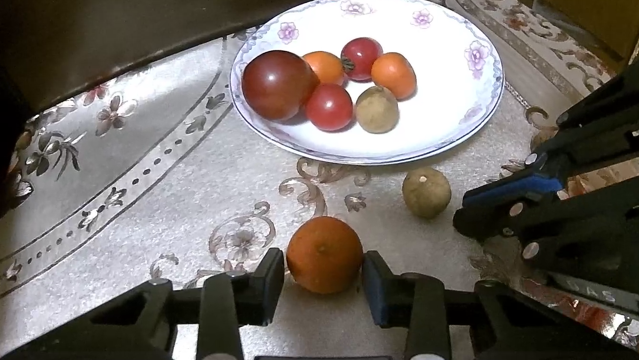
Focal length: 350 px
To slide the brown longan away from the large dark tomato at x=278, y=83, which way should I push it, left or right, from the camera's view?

right

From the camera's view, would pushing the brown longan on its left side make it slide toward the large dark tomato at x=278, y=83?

no

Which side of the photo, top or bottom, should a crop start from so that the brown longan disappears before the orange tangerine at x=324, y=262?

top

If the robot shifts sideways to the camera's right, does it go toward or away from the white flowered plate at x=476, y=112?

toward

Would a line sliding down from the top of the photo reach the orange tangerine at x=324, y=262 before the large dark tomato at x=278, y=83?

no

